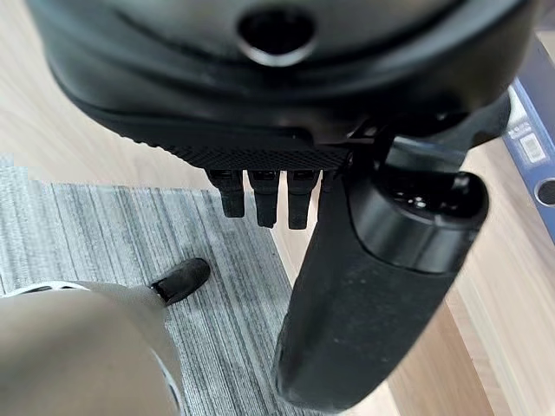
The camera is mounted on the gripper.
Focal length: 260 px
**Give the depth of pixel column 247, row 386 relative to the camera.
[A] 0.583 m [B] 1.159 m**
A

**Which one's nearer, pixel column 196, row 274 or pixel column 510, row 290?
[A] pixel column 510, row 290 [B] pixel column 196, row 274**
A

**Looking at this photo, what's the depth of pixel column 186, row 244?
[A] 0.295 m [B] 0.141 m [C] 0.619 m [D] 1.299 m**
C

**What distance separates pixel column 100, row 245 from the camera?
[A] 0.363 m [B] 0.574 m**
B

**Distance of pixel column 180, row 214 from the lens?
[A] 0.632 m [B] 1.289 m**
A

